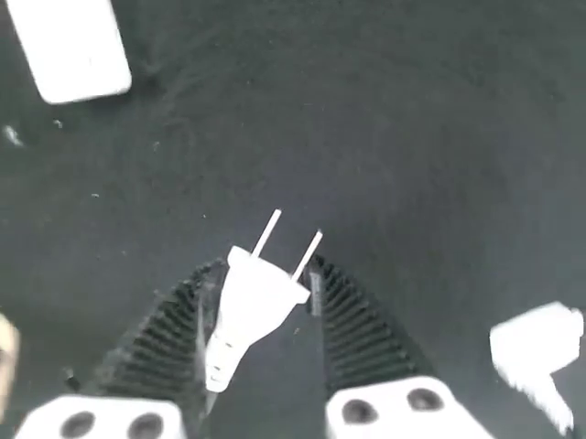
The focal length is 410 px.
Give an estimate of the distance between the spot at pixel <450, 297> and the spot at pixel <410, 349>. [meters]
From the spot at pixel <450, 297> to the spot at pixel <410, 349> it is 0.171 m.
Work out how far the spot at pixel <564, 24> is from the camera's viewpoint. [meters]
The spot at pixel <564, 24> appears at a camera distance of 0.197 m.
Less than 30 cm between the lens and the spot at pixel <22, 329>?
Yes.
